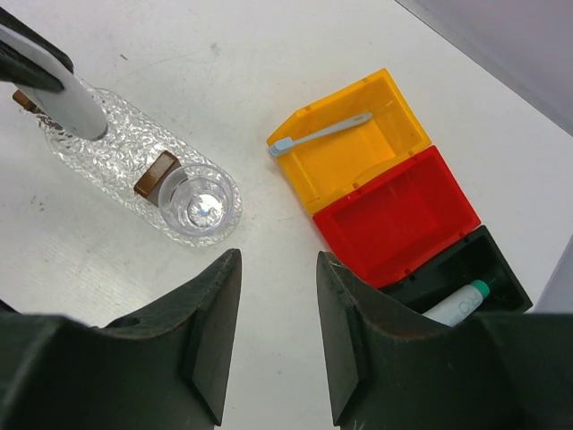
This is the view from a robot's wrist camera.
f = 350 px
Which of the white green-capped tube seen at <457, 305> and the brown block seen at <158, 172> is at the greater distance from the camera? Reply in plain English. The farther one is the white green-capped tube.
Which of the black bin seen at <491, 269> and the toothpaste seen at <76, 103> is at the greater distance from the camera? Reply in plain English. The farther one is the black bin.
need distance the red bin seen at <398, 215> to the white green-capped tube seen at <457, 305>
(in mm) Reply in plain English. 144mm or so.
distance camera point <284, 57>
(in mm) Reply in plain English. It's roughly 532mm from the lens.
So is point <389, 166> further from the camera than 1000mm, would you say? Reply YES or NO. NO.
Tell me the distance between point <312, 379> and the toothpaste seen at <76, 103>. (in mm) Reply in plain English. It comes to 419mm.
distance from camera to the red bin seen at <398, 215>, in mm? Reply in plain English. Roughly 517mm from the viewpoint.
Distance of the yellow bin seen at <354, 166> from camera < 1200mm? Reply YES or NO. YES.
